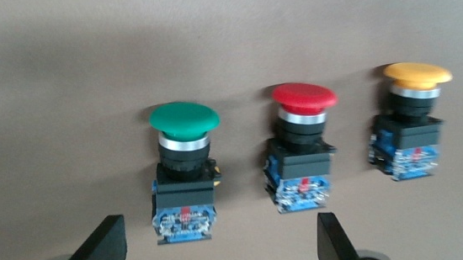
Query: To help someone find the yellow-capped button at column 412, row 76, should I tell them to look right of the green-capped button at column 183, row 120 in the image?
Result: yes
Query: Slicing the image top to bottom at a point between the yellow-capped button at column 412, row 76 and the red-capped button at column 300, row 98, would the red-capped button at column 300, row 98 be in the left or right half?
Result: left
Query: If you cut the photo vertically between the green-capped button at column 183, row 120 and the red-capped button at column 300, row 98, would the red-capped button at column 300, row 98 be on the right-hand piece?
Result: yes
